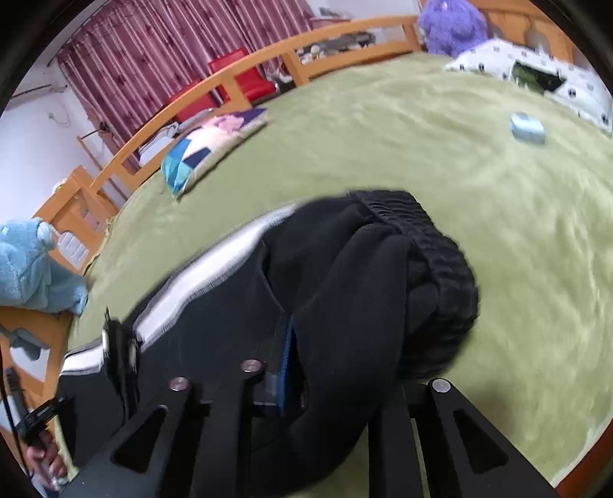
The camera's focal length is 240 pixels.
Which one is farther, camera-wise: the ribbed waistband at (441,261) or the surface at (131,200)?
=> The surface at (131,200).
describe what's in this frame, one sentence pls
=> A wrist or hand-held gripper camera looks over a bed with a green sheet, with dark clothing with a white stripe bunched up at the gripper and plush toys, a cushion and a pillow around the edges.
How far back from the lens is the surface at (139,127)? Roughly is fine.
=> Approx. 155 centimeters.
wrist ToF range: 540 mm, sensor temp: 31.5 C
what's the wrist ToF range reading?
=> 540 mm
Need depth of the surface at (338,112) from the camera. Roughly is fine.
=> Approx. 47 centimeters.
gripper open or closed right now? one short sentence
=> The gripper looks open, with its two jaws apart.
Taking the surface at (482,251) as the reference, how far behind it is the surface at (237,156) in depth? Roughly is fine.
=> Approx. 37 centimeters.
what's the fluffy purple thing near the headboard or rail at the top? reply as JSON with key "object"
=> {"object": "purple plush toy"}
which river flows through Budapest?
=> The Danube
